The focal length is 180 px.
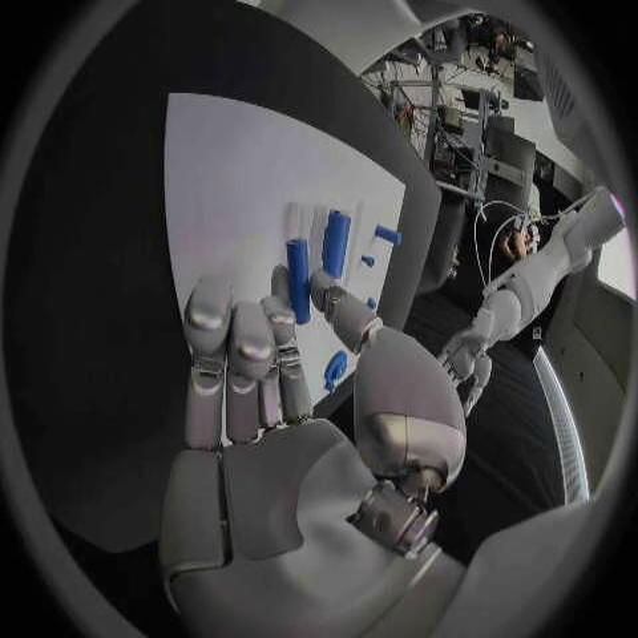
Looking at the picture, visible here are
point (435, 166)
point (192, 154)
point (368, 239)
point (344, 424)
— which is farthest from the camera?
point (435, 166)

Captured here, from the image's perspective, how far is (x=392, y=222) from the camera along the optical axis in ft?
1.023

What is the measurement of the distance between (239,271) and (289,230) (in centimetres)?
5.8

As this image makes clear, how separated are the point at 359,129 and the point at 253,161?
0.151 m

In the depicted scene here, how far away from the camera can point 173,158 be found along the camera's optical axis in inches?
3.11

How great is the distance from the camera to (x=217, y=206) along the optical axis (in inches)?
4.55

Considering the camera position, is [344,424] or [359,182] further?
[344,424]

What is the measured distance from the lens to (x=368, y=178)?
0.714 feet

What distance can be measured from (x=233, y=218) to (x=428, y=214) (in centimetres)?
59.3

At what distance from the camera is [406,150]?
0.843 feet

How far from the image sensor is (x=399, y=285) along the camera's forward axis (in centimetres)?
49.0

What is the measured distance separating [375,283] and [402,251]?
133 millimetres

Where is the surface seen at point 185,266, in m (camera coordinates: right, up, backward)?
(-0.099, 0.032, -0.115)

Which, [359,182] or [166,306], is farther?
[359,182]

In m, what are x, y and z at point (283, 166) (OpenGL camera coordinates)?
(-0.027, 0.108, -0.138)

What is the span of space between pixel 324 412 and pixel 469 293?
3.071 metres

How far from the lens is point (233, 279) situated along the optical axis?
0.150 metres

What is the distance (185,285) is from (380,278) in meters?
0.351

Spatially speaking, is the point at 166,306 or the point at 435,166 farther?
the point at 435,166

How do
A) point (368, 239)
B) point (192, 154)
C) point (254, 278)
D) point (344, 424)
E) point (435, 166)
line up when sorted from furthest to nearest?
point (435, 166) > point (344, 424) > point (368, 239) > point (254, 278) > point (192, 154)

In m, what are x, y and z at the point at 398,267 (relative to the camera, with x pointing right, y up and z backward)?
(0.219, 0.104, -0.429)

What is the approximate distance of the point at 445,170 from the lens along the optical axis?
2.864 feet

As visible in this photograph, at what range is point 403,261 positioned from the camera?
1.453ft
